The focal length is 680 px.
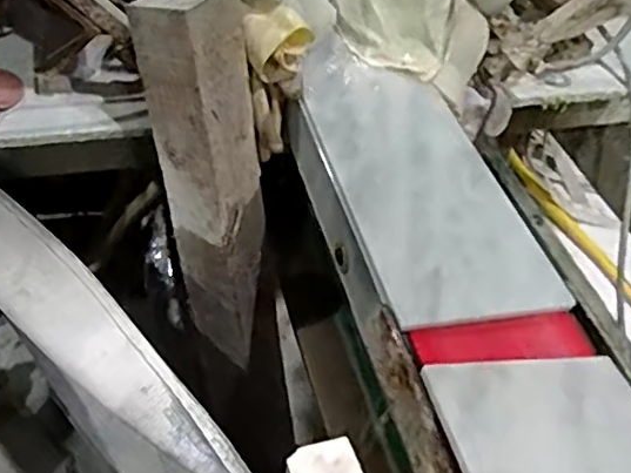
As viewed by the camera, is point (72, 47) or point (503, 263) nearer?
point (503, 263)

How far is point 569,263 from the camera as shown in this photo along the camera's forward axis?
5.030 ft

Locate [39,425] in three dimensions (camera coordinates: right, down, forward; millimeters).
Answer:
(-473, 322, 1131)

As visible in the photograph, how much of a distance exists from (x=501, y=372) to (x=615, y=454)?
83 millimetres

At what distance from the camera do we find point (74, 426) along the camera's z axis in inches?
44.37

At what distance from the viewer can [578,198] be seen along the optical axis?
6.166 ft

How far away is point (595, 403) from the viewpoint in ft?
1.688

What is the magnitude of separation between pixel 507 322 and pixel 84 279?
15.21 inches

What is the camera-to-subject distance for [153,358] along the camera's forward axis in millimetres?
608

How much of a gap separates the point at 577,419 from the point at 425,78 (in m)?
0.403

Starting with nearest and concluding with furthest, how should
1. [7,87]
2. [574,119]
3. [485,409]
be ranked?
[485,409] < [7,87] < [574,119]

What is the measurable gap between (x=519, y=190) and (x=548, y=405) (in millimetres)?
1110

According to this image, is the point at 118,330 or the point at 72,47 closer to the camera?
the point at 118,330

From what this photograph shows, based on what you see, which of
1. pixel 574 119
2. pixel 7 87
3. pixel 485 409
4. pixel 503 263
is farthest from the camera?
pixel 574 119

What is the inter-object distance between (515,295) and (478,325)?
0.040 meters

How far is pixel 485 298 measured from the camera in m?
0.572

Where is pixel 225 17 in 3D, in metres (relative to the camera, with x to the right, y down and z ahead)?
(-0.089, -0.214, 0.639)

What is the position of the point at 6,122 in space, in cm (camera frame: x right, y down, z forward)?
(-34.3, -12.6, 70.4)

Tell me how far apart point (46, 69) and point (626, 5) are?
26.94 inches

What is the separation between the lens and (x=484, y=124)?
88.0cm

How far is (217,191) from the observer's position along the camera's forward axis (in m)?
0.704

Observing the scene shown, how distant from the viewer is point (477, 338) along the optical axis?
1.842 ft

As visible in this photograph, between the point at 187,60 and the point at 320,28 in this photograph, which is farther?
the point at 320,28
